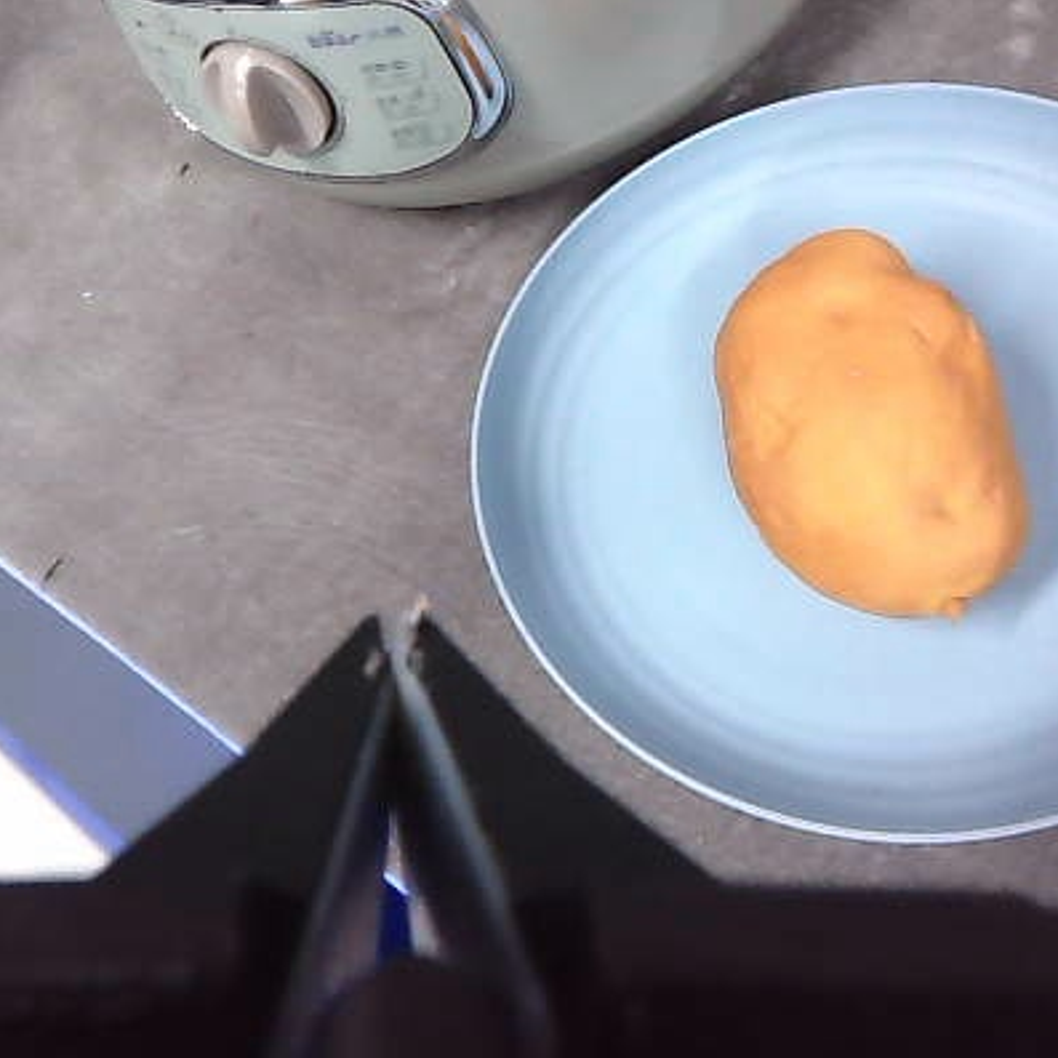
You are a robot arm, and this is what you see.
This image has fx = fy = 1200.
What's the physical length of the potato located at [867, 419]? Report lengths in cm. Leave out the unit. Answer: 9.1
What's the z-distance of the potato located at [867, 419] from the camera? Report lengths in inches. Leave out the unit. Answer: 10.2
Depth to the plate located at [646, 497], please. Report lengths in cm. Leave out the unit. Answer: 33.0
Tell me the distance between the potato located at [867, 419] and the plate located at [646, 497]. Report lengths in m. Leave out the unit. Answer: 0.080
